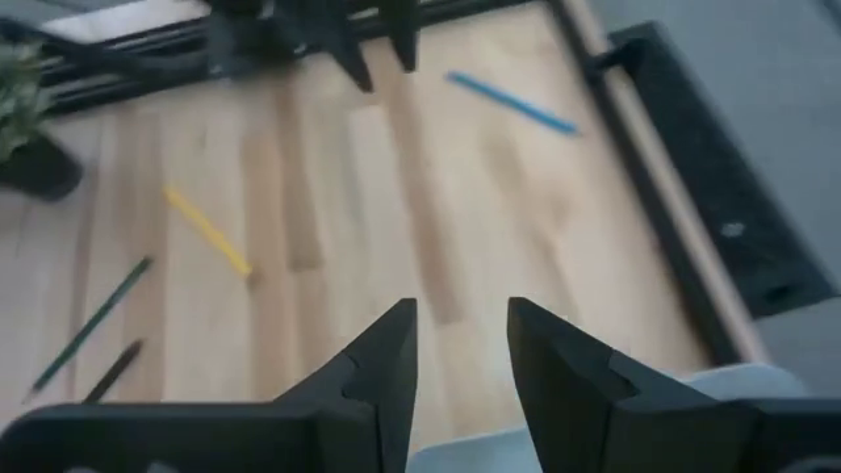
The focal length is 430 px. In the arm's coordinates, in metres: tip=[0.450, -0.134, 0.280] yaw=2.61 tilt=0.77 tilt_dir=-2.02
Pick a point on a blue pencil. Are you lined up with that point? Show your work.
Blue pencil: pixel (460, 78)
Spot straight below the gripper: (460, 390)
Gap right in the image ≈ 0.013 m
Gap up in the image ≈ 0.347 m
Image right, in the arm's axes = (cos(yaw), sin(yaw)) = (cos(2.61), sin(2.61)) = (-0.862, 0.507)
Image up, in the arm's axes = (-sin(yaw), cos(yaw)) = (-0.507, -0.862)
Move = gap right × image right + gap up × image up = 0.013 × (-0.862, 0.507) + 0.347 × (-0.507, -0.862) = (-0.187, -0.293) m
Target = tip + move = (0.450, -0.134) + (-0.187, -0.293) = (0.263, -0.427) m
Distance to move = √((-0.187)² + (-0.293)²) = 0.348 m
Lined up (within 0.02 m)? 0.348 ≥ 0.02, so no
